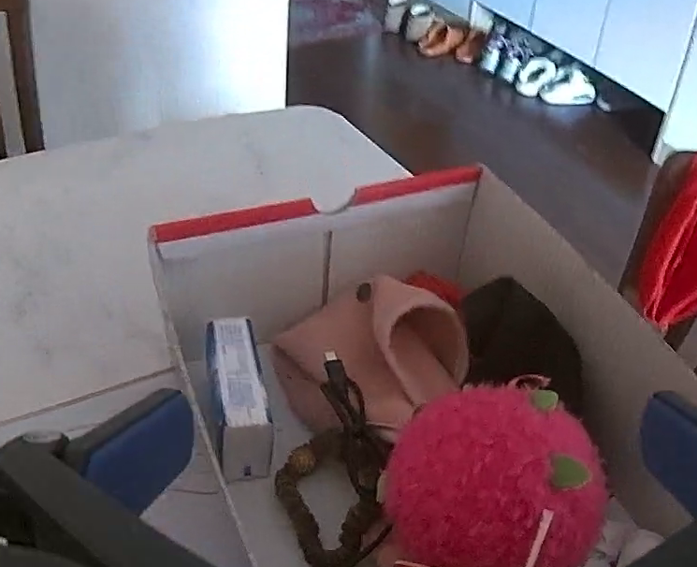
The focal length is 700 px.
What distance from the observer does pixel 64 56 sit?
3.825 feet

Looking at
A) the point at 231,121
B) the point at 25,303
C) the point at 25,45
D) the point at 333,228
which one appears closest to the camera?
the point at 333,228

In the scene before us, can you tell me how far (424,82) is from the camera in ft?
7.69

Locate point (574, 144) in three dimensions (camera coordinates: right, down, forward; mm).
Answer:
(714, -438, 2097)

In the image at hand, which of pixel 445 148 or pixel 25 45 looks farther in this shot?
pixel 445 148

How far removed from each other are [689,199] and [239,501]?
0.51 m

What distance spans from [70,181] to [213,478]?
1.028 feet

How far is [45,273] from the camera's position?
0.47 m

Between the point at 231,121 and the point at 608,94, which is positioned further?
the point at 608,94

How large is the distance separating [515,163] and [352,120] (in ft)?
1.70

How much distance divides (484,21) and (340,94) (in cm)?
75.1

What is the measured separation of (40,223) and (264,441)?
29.1 centimetres

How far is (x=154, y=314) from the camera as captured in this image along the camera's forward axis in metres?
0.45

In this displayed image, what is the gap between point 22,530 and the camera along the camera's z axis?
87mm

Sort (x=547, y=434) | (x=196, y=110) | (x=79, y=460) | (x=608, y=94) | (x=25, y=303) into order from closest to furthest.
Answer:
(x=79, y=460), (x=547, y=434), (x=25, y=303), (x=196, y=110), (x=608, y=94)

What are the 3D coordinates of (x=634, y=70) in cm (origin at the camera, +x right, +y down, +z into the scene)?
(89.0, -66.3, 198.0)

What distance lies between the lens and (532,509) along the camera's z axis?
243 millimetres

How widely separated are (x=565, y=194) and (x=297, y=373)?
164.1 cm

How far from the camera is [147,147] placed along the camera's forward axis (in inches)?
23.52

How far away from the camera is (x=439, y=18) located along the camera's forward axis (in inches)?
101.92

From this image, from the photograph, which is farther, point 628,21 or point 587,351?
point 628,21

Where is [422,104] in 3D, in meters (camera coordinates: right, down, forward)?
(0.236, -0.583, 2.216)

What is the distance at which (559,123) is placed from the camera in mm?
2187
